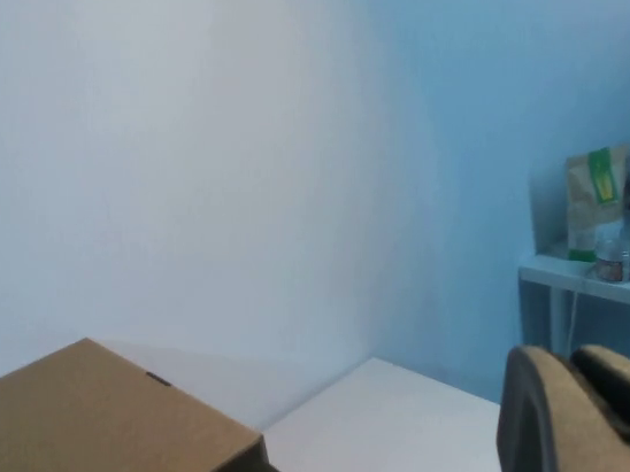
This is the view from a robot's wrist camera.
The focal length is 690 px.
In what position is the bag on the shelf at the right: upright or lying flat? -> Upright
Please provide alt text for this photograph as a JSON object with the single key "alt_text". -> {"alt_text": "A plain brown object with flat sides sits at the lower left before a pale wall, with a white surface beside it, a small shelf holding items at the right, and part of a gripper in the lower right corner."}
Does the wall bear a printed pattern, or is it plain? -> The wall is plain, with no printed pattern visible.
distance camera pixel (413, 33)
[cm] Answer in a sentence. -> The estimated depth of pixel (413, 33) from the camera is 122.6 cm.
